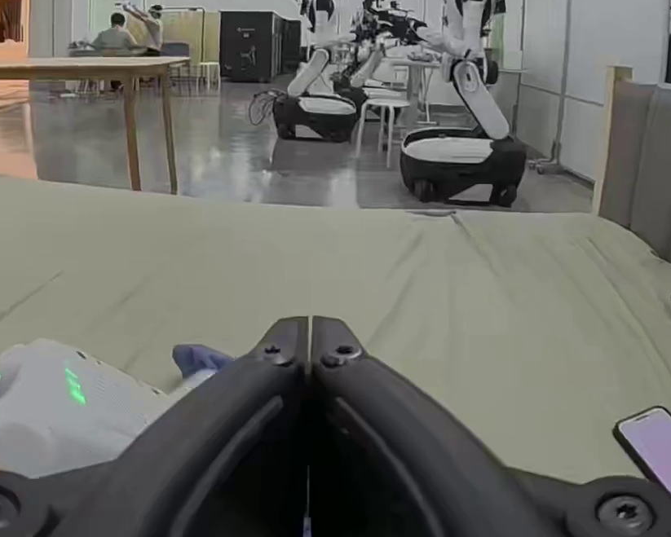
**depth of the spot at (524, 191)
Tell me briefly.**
In this image, the depth of the spot at (524, 191) is roughly 273.9 centimeters.

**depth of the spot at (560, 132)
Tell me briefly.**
In this image, the depth of the spot at (560, 132) is roughly 304.0 centimeters.

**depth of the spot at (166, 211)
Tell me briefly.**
In this image, the depth of the spot at (166, 211) is roughly 101.2 centimeters.

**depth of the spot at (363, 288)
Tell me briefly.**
In this image, the depth of the spot at (363, 288) is roughly 75.8 centimeters.

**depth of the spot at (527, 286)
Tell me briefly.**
In this image, the depth of the spot at (527, 286) is roughly 76.2 centimeters.

